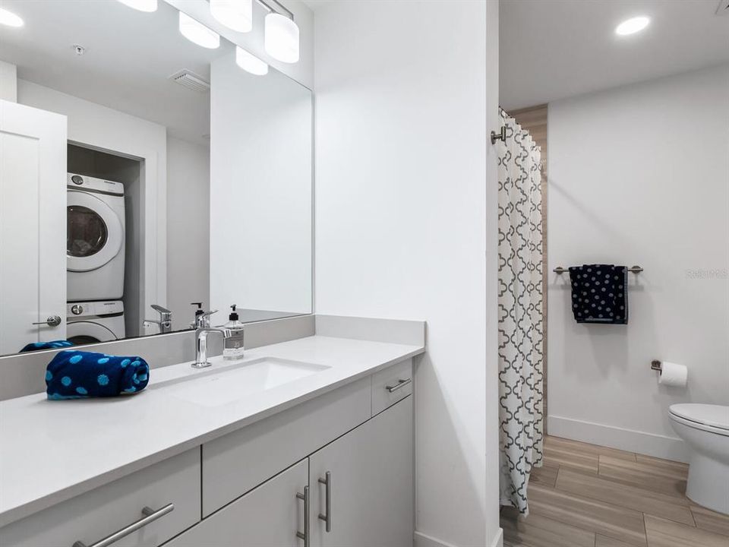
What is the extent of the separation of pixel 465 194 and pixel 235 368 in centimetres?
107

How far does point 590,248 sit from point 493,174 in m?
1.59

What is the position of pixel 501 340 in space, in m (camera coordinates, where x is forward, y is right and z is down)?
(1.78, 0.63, 0.31)

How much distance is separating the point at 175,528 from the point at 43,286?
0.75 m

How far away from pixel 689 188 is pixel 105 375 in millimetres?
3158

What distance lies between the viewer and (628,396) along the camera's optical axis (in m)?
2.62

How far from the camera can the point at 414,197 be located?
1633 mm

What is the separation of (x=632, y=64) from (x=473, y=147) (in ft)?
5.61

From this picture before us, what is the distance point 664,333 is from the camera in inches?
98.9

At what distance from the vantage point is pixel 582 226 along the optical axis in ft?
9.04

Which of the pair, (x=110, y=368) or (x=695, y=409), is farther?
(x=695, y=409)

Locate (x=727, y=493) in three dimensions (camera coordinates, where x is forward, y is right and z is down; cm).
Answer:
(191, 178, 108)

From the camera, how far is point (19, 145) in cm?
100

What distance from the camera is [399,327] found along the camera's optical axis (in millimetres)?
1650

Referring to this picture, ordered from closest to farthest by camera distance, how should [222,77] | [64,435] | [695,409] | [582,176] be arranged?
[64,435]
[222,77]
[695,409]
[582,176]

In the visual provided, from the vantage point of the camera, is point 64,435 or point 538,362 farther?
point 538,362

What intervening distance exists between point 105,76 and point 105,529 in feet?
4.01

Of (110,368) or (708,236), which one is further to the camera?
(708,236)

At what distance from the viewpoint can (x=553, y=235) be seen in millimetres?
2865

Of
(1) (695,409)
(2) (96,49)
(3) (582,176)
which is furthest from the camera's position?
(3) (582,176)

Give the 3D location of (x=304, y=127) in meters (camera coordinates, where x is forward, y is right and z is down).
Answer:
(1.92, -0.30, -0.72)

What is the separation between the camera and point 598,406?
2.71m

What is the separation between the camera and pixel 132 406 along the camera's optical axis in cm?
91
